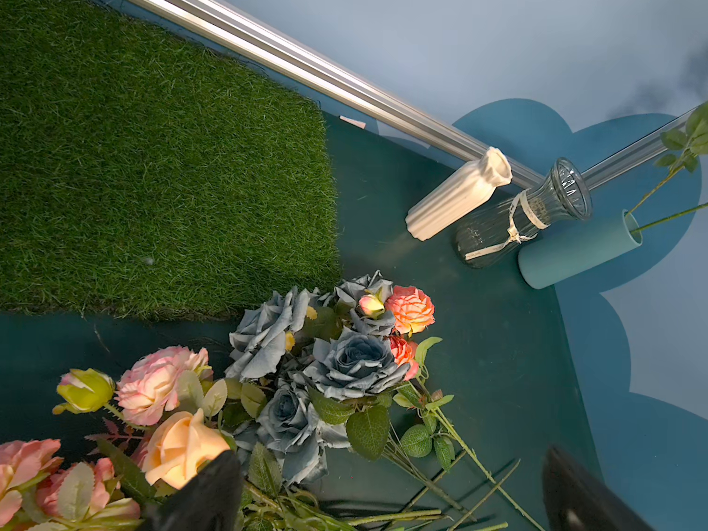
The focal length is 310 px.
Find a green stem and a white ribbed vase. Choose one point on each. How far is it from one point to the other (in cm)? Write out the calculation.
Green stem: pixel (707, 204), depth ≈ 58.8 cm
White ribbed vase: pixel (464, 190), depth ≈ 44.2 cm
Offset in the image plane ≈ 48.9 cm
Depth offset = 58.8 - 44.2 = 14.6 cm
Distance = √(offset in the image plane² + depth offset²) = √(48.9² + 14.6²) = 51.0 cm
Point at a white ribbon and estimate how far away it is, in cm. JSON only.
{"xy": [517, 237], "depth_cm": 50.9}
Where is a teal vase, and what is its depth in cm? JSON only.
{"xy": [567, 253], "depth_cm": 62.3}
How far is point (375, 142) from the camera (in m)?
0.546
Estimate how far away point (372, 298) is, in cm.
36.2
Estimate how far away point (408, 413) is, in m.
0.436
